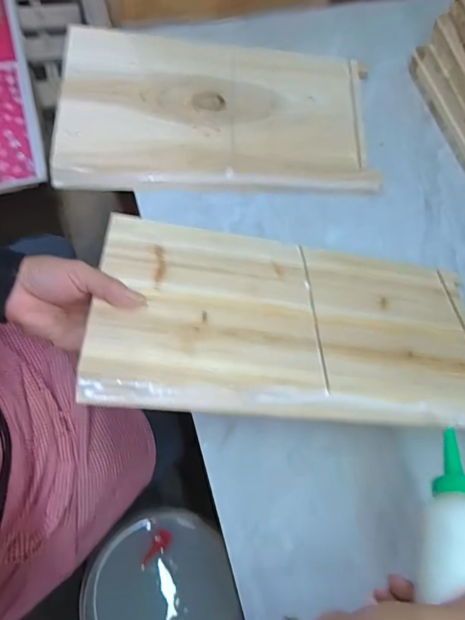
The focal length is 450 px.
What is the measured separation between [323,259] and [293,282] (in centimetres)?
5.1

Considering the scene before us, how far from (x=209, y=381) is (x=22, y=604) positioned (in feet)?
1.093

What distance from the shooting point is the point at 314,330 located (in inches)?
16.57

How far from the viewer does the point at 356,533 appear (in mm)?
418

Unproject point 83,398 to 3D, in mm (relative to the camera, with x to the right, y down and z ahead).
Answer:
(-119, 71, 334)

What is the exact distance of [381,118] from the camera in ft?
2.131

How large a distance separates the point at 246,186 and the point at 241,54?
6.65 inches

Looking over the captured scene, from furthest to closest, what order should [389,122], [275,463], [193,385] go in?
[389,122] → [275,463] → [193,385]

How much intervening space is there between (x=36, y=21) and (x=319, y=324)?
1478 mm

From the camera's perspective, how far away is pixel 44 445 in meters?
0.459

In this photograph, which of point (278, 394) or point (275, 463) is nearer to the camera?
point (278, 394)

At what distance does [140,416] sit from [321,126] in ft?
1.385

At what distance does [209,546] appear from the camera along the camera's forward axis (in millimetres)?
721

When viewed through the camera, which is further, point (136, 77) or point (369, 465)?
point (136, 77)

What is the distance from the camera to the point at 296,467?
1.433ft

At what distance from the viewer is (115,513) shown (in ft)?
1.749

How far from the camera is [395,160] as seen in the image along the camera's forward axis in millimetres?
614

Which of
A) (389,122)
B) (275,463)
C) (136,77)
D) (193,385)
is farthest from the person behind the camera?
(389,122)

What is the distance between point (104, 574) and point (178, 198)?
0.634 metres

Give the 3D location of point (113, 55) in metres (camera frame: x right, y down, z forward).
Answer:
(-0.153, -0.307, 0.570)

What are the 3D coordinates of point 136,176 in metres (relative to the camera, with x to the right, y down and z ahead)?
(-0.114, -0.146, 0.516)

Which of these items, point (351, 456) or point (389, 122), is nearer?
point (351, 456)

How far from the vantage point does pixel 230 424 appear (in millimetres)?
437
